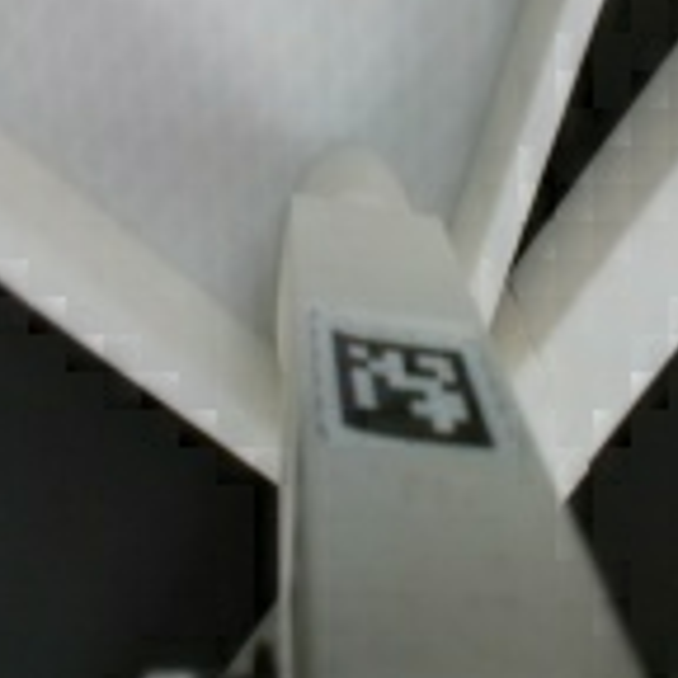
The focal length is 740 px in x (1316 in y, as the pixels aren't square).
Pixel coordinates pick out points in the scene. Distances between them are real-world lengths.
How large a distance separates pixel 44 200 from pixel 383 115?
2.93 inches

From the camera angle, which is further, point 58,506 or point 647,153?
point 58,506

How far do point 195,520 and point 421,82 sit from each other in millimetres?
85

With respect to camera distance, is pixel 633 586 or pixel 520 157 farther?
pixel 633 586

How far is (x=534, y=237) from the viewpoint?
7.07 inches

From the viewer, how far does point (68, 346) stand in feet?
0.607

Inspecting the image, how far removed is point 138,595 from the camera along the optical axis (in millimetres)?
199

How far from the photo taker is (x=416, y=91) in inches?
6.77

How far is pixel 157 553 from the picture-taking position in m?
0.196

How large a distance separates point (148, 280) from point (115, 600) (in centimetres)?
5.6

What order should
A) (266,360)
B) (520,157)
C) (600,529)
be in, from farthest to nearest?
(600,529) > (266,360) > (520,157)

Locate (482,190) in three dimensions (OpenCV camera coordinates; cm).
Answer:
(3.2, -1.9, 16.3)

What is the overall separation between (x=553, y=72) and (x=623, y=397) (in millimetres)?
44

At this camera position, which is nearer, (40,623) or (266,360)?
(266,360)

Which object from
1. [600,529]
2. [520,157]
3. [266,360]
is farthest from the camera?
[600,529]

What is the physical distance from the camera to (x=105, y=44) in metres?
0.170

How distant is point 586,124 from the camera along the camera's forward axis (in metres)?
0.175

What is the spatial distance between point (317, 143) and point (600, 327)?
6.8 cm

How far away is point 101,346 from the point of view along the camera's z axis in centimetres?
15.6

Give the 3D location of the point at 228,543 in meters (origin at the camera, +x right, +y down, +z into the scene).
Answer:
(-0.028, 0.030, 0.196)

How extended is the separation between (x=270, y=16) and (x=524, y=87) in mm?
57

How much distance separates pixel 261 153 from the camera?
174 millimetres

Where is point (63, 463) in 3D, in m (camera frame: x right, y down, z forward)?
(-0.067, 0.017, 0.191)
